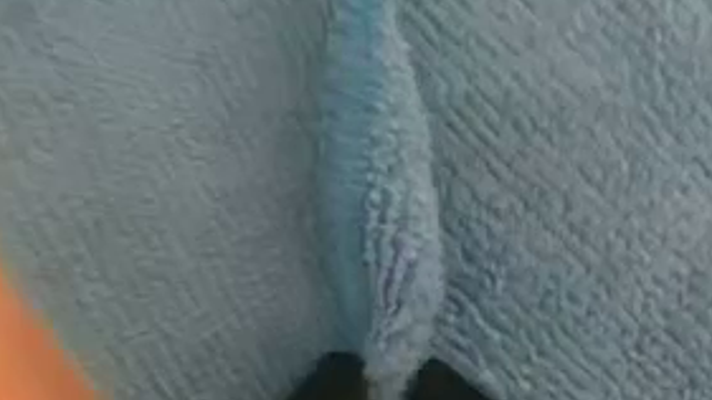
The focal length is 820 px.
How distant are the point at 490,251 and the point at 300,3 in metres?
0.041

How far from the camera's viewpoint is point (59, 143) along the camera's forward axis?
4.30 inches

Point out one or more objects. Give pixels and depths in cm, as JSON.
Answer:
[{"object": "blue cloth", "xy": [378, 264], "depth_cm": 10.7}]

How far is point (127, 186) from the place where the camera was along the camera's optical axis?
11.0 centimetres

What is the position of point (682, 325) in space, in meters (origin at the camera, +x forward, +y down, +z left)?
(0.111, 0.017, -0.044)

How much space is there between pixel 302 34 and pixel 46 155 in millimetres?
38

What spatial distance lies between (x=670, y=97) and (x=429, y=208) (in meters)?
0.034

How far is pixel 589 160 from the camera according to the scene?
0.108 m

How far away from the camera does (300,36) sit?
0.107m

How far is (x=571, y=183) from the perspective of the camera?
0.356 feet

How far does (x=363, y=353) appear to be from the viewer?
0.108 m

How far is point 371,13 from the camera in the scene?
10.5cm

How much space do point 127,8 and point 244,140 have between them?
2.3 centimetres

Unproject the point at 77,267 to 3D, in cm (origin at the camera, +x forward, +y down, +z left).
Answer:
(11.1, 0.9, 3.9)

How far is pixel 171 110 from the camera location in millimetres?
108
